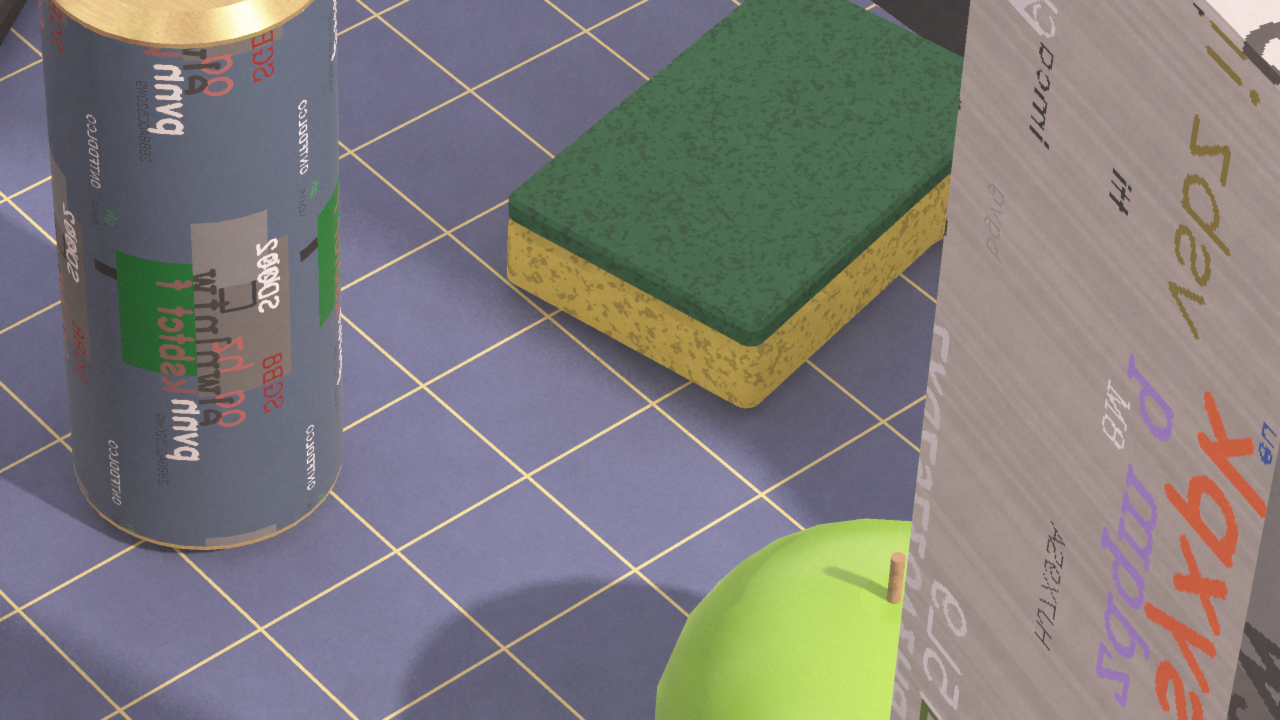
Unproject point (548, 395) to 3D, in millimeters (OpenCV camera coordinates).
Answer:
(-18, 7, 883)

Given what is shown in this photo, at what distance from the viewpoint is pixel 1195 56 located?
0.494 metres

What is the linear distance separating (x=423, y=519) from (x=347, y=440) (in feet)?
0.088

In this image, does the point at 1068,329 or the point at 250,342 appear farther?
the point at 250,342

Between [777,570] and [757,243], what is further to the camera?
[757,243]

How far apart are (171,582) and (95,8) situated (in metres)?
0.133

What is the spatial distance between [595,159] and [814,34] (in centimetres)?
6.3

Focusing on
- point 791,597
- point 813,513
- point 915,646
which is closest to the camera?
point 915,646

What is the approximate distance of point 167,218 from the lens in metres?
0.784

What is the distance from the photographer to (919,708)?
0.619 m

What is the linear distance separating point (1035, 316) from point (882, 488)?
0.320 metres

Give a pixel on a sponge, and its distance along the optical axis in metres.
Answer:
[748,193], 0.894 metres

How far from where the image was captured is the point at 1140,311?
0.524m

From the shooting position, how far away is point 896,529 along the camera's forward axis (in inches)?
30.05

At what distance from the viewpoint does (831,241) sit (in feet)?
2.901

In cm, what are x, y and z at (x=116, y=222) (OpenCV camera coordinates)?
(-9.4, -2.5, 78.9)

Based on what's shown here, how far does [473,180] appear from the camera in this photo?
930mm

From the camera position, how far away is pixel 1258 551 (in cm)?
51.6
